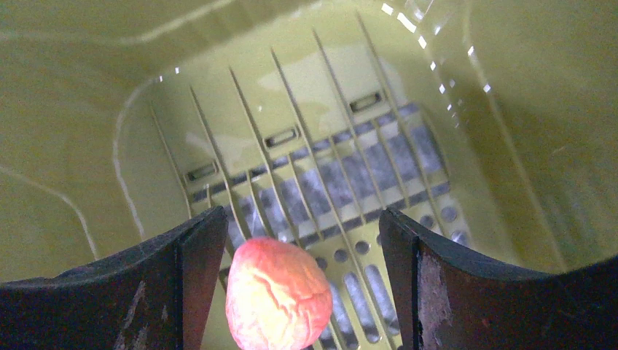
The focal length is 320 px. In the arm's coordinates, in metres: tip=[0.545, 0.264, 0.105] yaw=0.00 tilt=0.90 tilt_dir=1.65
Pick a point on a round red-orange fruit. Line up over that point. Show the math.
Round red-orange fruit: at (280, 297)
Going straight down, the gripper lands at: (317, 202)
Error right in the picture ~ -0.014 m
Error up in the picture ~ -0.045 m
Picture right, in the arm's axes = (cos(yaw), sin(yaw)) = (cos(0.00), sin(0.00)) = (1.000, 0.000)
Picture up, in the arm's axes = (-sin(yaw), cos(yaw)) = (0.000, 1.000)
Move = error right * picture right + error up * picture up = -0.014 * (1.000, 0.000) + (-0.045) * (0.000, 1.000) = (-0.014, -0.045) m
Target = tip + move = (0.545, 0.264) + (-0.014, -0.045) = (0.531, 0.219) m
Length of the move = sqrt((-0.014)**2 + (-0.045)**2) = 0.047 m
Already lined up (within 0.02 m)? 0.047 >= 0.02, so no
